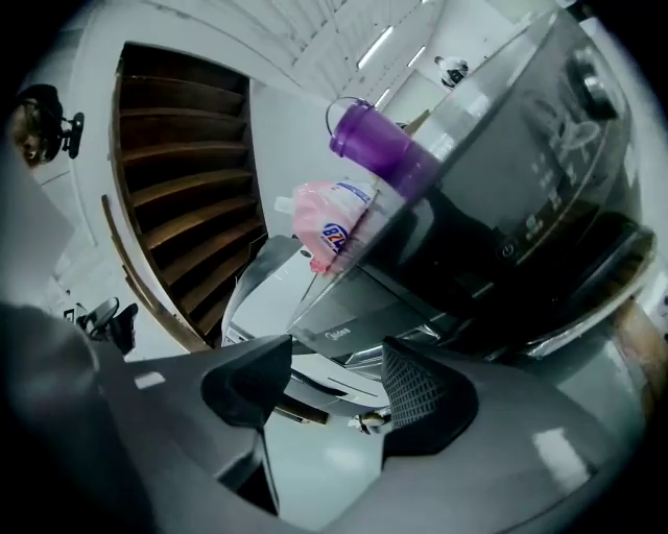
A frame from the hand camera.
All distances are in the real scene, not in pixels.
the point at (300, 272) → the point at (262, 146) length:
1539 millimeters.
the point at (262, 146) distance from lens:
1291 millimeters.
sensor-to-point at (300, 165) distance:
1346 millimeters.
